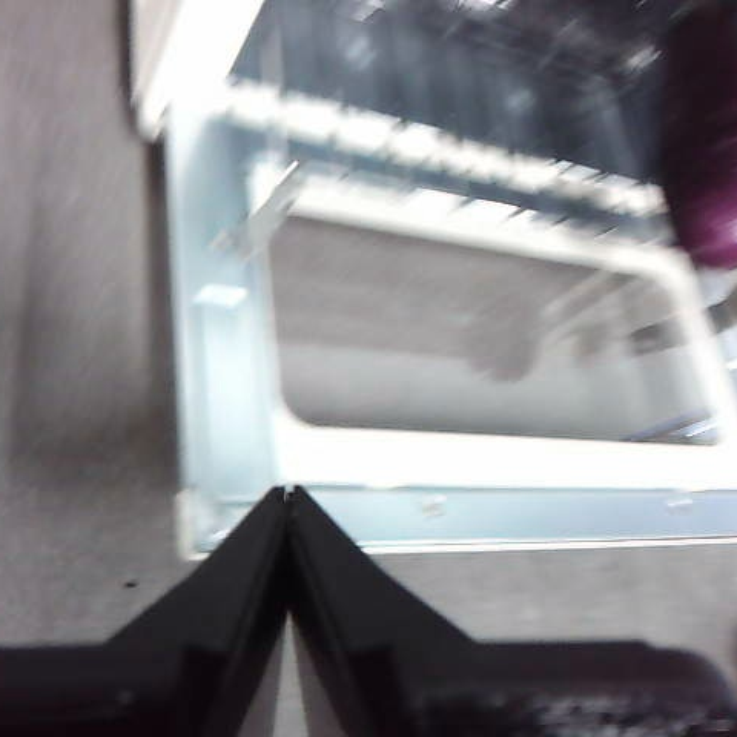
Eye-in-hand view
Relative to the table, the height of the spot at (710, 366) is 1.6 in.
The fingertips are 5.2 in off the table.
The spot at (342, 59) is 1.5 in above the table.
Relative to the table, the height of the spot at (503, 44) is 1.5 in.
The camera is 9.7 in above the table.
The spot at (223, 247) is 2.0 in above the table.
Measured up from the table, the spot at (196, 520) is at 1.9 in.
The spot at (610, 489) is 1.7 in above the table.
